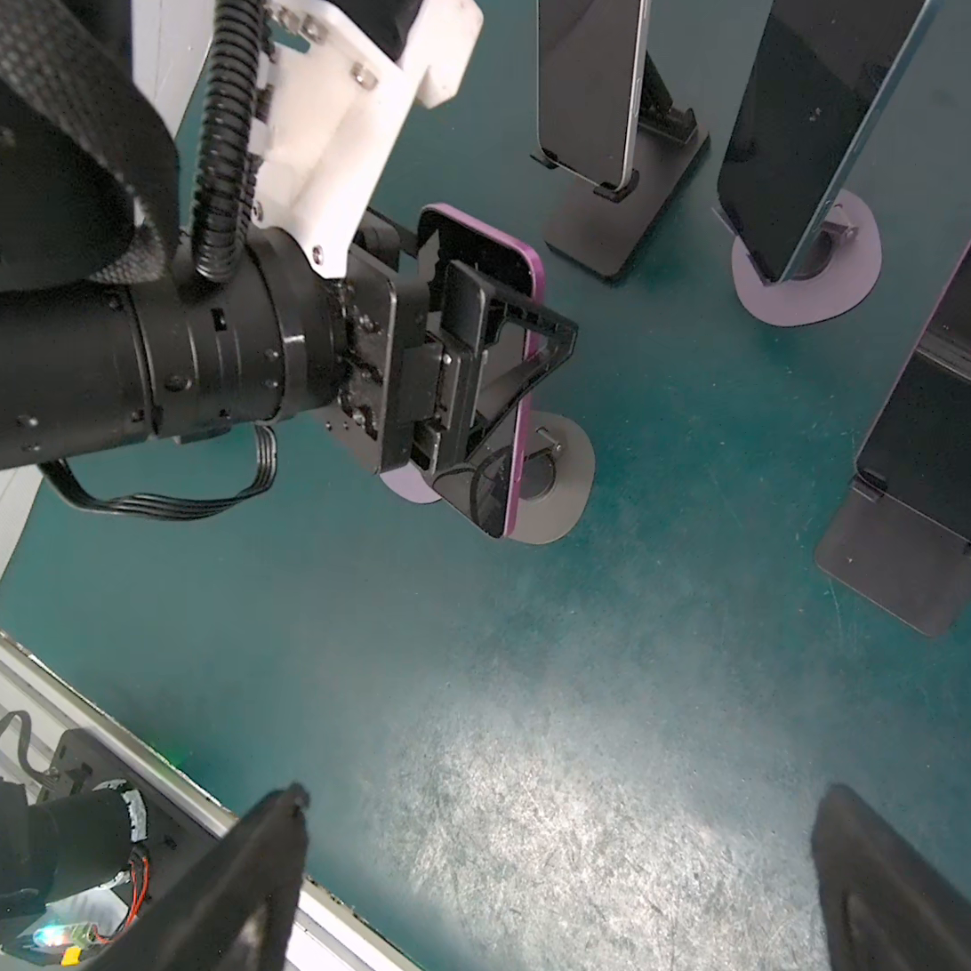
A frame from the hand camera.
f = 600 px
Which would a vertical shutter slit moving right-to-left across the frame expose first, the silver-edged phone located at column 589, row 67 or the blue-edged phone located at column 820, row 105?
(A) the silver-edged phone (B) the blue-edged phone
Answer: (B) the blue-edged phone
Suppose the image were accidentally flipped horizontally. Would the blue-edged phone located at column 820, row 105 then show up to the right or left of the silver-edged phone located at column 589, row 67?
(A) right (B) left
Answer: (B) left
Where, right or left, would the dark rectangular stand located at column 894, row 567 be in a top-bottom flipped copy of the picture?
(A) left (B) right
Answer: (B) right
